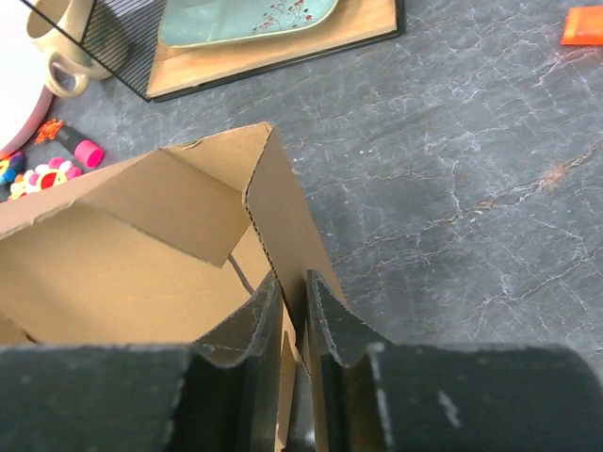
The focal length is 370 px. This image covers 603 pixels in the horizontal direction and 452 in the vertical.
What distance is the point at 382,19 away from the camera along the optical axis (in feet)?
1.036

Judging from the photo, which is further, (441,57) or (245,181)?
(441,57)

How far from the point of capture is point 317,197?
30.8 cm

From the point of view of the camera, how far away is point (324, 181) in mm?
309

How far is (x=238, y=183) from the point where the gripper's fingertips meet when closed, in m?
0.062

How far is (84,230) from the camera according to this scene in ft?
0.770

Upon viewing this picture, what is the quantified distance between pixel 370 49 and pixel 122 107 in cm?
31.7

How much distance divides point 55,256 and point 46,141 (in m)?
0.345

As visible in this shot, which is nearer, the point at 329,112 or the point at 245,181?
the point at 245,181

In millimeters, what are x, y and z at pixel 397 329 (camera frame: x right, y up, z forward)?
(67, -70, 252)

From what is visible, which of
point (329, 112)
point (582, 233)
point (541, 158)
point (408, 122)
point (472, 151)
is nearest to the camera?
point (582, 233)

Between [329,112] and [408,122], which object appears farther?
[329,112]

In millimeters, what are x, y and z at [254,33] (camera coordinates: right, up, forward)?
(-44, 189, 358)

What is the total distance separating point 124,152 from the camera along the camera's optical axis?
0.432m

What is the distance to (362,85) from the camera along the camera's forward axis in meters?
0.322

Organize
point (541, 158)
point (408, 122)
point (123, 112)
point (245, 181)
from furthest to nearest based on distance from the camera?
point (123, 112) → point (408, 122) → point (541, 158) → point (245, 181)

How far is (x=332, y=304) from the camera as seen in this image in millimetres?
105

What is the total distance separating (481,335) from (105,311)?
0.885ft

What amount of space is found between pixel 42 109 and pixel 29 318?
0.341 meters

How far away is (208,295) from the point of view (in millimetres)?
249

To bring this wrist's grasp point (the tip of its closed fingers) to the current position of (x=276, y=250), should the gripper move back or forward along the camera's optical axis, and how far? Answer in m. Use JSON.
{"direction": "back", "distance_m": 0.019}

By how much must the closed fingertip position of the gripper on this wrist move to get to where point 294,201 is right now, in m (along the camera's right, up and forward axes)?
(0.000, 0.032, 0.009)

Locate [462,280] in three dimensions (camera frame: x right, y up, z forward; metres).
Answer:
(0.108, -0.035, 0.244)

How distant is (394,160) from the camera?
11.39 inches

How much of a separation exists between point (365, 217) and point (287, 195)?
0.475ft

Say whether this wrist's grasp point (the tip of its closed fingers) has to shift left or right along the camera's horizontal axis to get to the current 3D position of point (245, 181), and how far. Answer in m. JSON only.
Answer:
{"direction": "left", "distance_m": 0.025}

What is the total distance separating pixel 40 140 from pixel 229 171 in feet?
1.520
